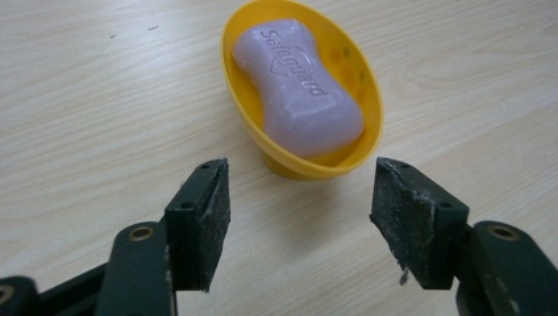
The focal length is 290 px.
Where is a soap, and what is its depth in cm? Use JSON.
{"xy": [312, 115], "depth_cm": 13.3}
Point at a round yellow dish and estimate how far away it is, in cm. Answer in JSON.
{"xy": [341, 57], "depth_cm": 16.6}
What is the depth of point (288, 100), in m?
0.137
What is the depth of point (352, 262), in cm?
15.1
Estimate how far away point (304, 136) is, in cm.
13.3
